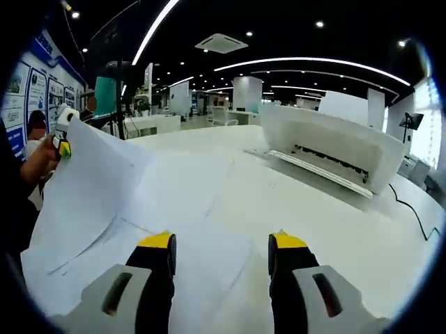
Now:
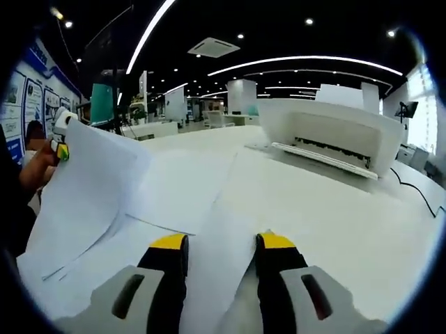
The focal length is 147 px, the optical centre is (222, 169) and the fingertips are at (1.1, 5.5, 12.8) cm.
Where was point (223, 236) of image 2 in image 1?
[214, 245]
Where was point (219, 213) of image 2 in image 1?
[212, 221]
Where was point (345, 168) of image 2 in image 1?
[341, 183]
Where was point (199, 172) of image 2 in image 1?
[196, 178]
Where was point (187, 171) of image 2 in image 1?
[184, 175]
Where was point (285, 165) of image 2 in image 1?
[282, 175]
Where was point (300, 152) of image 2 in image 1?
[298, 163]
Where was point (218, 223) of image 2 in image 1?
[210, 232]
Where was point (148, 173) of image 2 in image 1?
[147, 174]
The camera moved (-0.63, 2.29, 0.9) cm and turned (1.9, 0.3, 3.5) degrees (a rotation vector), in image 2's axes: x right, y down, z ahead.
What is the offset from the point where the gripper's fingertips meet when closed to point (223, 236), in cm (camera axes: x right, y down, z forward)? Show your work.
Match in image 1: (214, 245)
Lens distortion: too large to triangulate
Depth ≈ 12.6 cm
Right of the camera ≈ 0.1 cm
Down from the camera ≈ 6.2 cm
From the fingertips = (right, down, depth) − fingertips = (0.1, 6.2, 12.6) − (1.1, 5.5, 12.8) = (-1.0, 0.7, -0.2) cm
Would closing now pinch that exact spot? yes
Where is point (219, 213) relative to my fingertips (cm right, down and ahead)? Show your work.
Match in image 1: (212, 221)
Lens distortion: too large to triangulate
Depth ≈ 15.9 cm
Right of the camera ≈ -0.3 cm
Down from the camera ≈ 5.0 cm
From the fingertips = (right, down, depth) − fingertips = (-0.3, 5.0, 15.9) − (1.1, 5.5, 12.8) = (-1.4, -0.5, 3.1) cm
Would closing now pinch that exact spot? no
